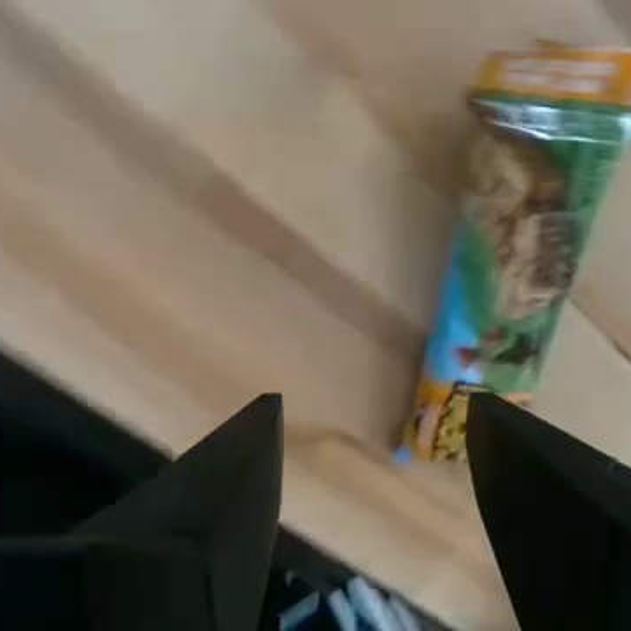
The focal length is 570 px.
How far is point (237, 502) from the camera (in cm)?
7.4
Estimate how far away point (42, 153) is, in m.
0.15
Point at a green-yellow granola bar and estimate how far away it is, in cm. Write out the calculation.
Position in the image: (521, 263)
Edge pixels: (415, 456), (578, 50)
Span in the image = √((578 - 415)² + (456 - 50)²) = 437 px
Actual span ≈ 11.9 cm
Depth = focal length · actual span / span in the image = 570 · 11.9 / 437 = 15.5 cm
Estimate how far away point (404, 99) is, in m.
0.14
